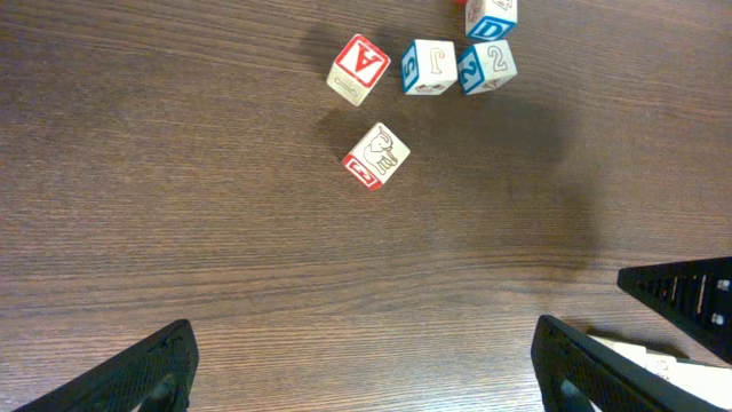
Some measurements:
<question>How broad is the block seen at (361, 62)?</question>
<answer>3 centimeters</answer>
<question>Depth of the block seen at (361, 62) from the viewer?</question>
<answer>25 centimeters</answer>
